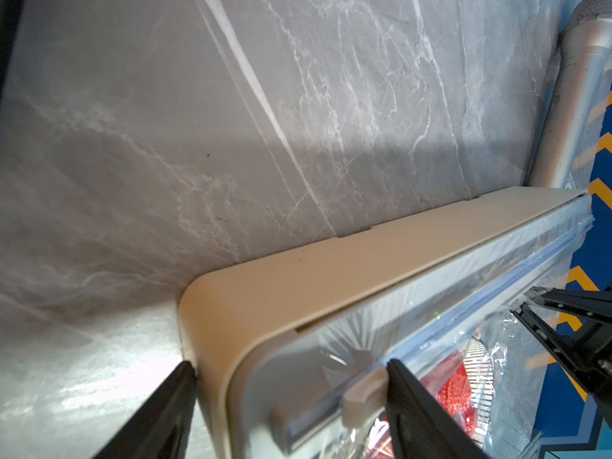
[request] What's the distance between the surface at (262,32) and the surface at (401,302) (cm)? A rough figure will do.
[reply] 12 centimetres
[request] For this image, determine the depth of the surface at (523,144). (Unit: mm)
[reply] 316 millimetres
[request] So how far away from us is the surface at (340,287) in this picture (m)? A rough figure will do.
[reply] 0.11 metres
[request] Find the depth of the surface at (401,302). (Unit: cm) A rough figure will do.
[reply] 11 centimetres
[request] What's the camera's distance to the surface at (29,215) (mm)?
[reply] 83 millimetres
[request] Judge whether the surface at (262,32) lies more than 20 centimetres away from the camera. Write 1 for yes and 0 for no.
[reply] 0
